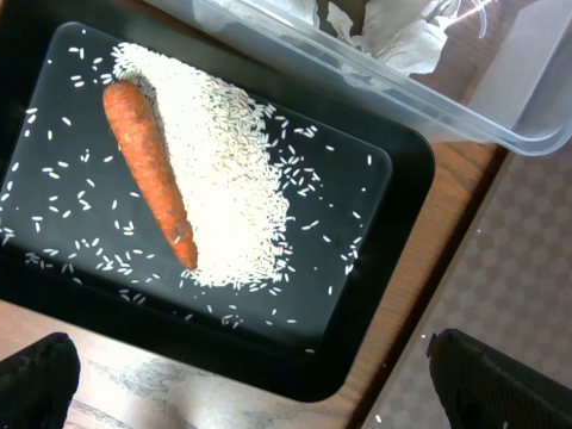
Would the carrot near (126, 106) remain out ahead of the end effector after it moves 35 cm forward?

no

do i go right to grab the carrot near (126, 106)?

no

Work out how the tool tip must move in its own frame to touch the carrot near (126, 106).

left: 7.5 cm, then up: 2.8 cm, then forward: 17.0 cm

